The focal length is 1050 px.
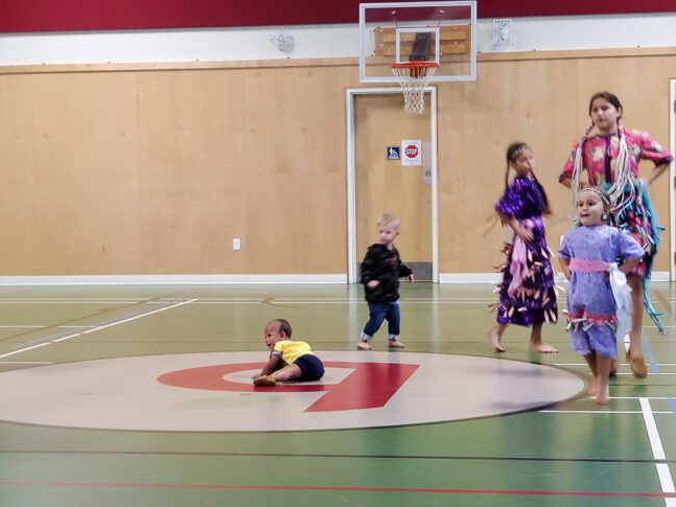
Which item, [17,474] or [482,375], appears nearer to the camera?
[17,474]

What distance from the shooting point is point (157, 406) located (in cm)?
520

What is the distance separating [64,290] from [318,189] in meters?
3.67

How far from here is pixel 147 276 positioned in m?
14.9

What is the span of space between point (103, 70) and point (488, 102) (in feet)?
17.5

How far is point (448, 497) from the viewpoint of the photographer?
137 inches

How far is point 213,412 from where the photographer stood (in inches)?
197

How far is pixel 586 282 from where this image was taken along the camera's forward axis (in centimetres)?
529

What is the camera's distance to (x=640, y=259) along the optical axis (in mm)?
5734

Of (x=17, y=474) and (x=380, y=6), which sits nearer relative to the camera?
(x=17, y=474)

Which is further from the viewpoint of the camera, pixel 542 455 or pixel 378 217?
pixel 378 217

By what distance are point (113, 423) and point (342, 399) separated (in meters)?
1.16

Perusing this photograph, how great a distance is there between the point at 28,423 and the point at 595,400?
2.73 m

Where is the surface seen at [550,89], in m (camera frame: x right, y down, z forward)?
(2.81, -2.18, 13.91)

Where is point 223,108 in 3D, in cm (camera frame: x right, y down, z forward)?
(-159, -201, 1453)

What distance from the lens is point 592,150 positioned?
6.15 m

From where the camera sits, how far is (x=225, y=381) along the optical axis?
5942 millimetres

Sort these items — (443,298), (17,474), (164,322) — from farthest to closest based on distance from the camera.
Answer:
(443,298), (164,322), (17,474)

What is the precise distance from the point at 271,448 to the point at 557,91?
10.6 m

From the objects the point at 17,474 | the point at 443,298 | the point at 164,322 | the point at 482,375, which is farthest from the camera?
the point at 443,298

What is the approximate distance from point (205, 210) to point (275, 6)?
2.97 meters

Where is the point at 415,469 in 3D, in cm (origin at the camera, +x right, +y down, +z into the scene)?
(28, 79, 384)

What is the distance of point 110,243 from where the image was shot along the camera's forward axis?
14931 millimetres
